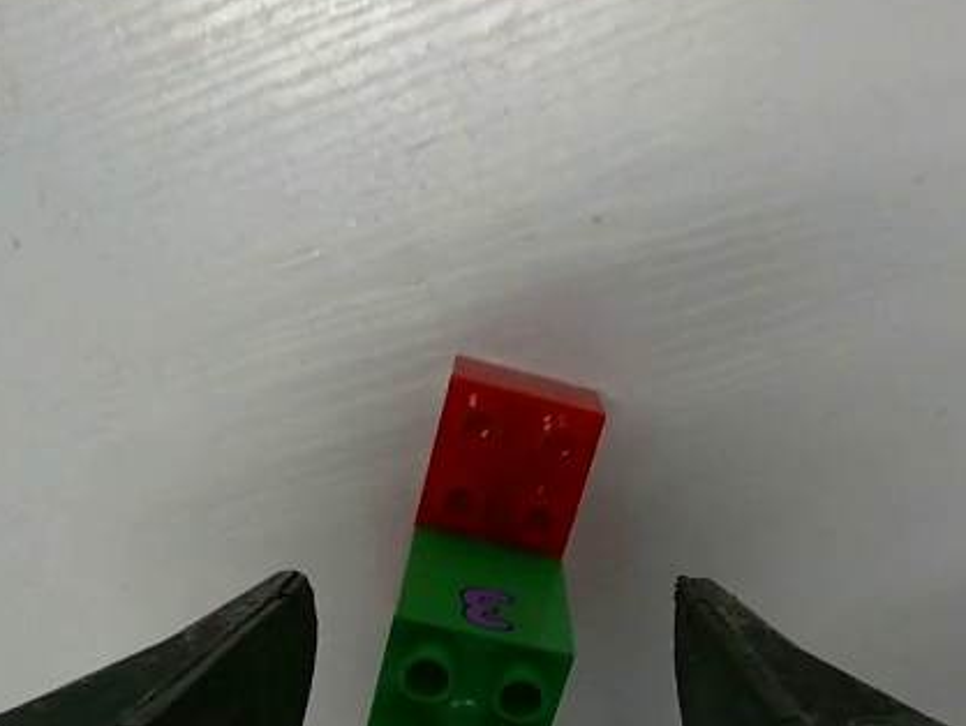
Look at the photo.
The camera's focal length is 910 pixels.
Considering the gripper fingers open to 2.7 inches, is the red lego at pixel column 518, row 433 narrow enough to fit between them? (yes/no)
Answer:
Yes
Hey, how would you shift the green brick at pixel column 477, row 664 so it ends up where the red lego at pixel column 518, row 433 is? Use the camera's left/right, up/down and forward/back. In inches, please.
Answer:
0.3 inches right; 1.6 inches up; 1.0 inches forward
